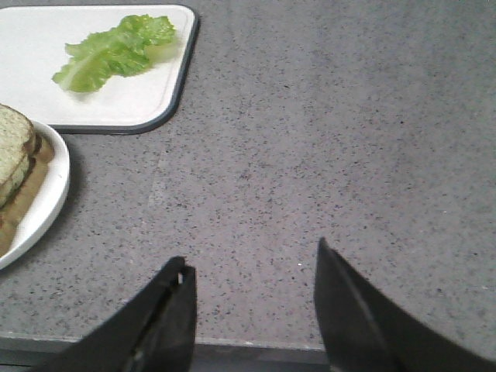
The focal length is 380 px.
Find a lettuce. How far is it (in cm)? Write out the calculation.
Location: (116, 50)
Edge pixels: (54, 81), (173, 26)
Size in the image = sqrt((173 - 54)^2 + (81 - 26)^2) = 131 px
Physical size: about 14.9 cm
Distance = focal length * physical size / size in the image = 380 * 14.9 / 131 = 43.2 cm
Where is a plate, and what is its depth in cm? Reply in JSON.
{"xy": [47, 204], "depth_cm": 33.4}
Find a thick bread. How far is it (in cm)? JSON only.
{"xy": [18, 137], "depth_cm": 33.9}
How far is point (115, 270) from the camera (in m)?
0.300
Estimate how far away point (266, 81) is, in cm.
43.2
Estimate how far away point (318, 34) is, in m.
0.483
